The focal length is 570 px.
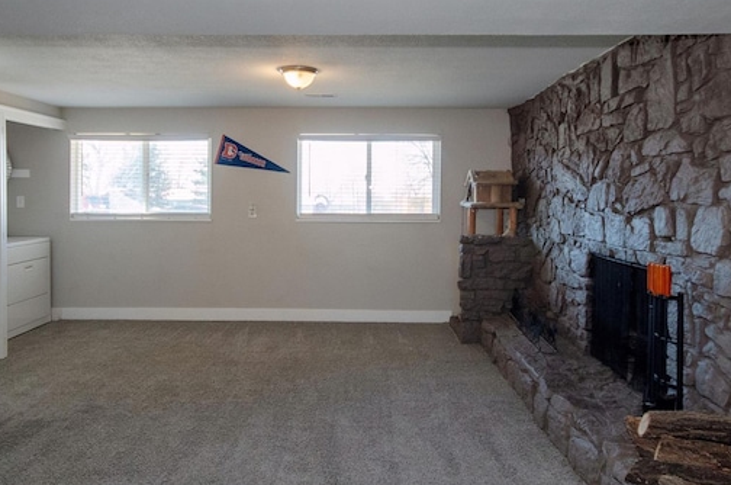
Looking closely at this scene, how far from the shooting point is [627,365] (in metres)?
3.42

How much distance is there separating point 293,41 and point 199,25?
37.9 inches

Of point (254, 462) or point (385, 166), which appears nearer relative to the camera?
point (254, 462)

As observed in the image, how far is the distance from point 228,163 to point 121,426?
328 cm

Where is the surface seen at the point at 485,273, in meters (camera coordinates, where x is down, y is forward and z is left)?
(0.29, 5.30, -1.11)

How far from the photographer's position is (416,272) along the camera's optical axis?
6041 millimetres

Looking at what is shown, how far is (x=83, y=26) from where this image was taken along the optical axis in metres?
2.54

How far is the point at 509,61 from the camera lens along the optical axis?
384 centimetres

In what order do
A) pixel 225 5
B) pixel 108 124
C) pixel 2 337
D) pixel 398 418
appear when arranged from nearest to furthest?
pixel 225 5
pixel 398 418
pixel 2 337
pixel 108 124

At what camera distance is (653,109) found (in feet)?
9.92

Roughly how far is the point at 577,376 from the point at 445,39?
84.7 inches

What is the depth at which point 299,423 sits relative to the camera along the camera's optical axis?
337 centimetres

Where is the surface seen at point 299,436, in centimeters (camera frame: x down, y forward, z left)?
(107, 319, 37)

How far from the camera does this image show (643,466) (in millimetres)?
2210

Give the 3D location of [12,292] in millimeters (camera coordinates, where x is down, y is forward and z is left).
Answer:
(462, 5301, 3280)

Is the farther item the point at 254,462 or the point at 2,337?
the point at 2,337

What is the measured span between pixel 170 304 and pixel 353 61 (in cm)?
354

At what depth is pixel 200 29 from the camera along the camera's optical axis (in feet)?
8.37

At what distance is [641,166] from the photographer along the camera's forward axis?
3.17m

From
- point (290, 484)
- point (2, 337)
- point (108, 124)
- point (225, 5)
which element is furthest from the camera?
point (108, 124)

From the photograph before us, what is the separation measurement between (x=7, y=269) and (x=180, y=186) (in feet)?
5.80

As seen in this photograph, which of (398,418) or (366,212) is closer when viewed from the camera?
(398,418)

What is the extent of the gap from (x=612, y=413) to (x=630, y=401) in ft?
0.69
